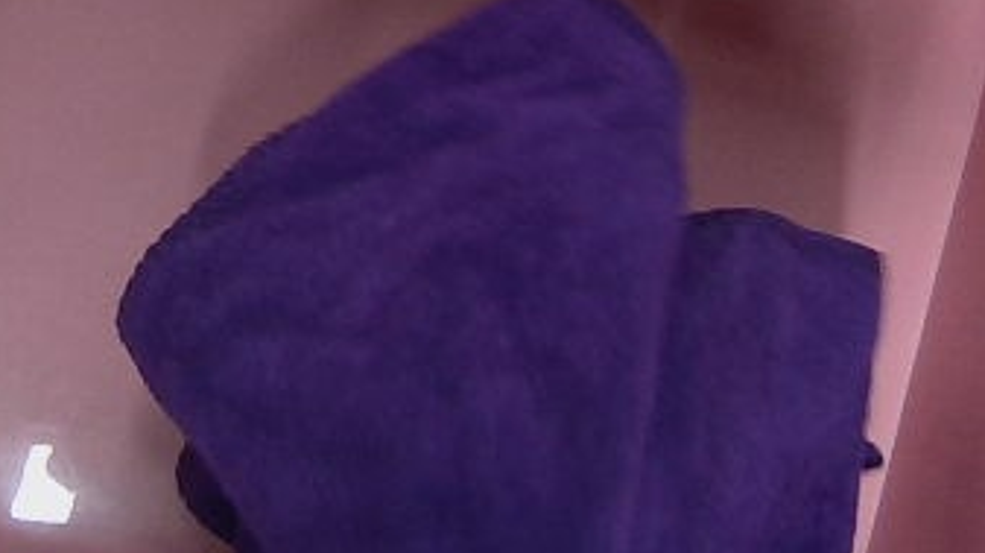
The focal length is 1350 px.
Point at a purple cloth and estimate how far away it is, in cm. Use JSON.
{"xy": [527, 422], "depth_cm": 27.4}
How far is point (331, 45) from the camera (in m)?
0.314
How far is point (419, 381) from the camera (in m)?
0.274
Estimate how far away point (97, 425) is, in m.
0.304
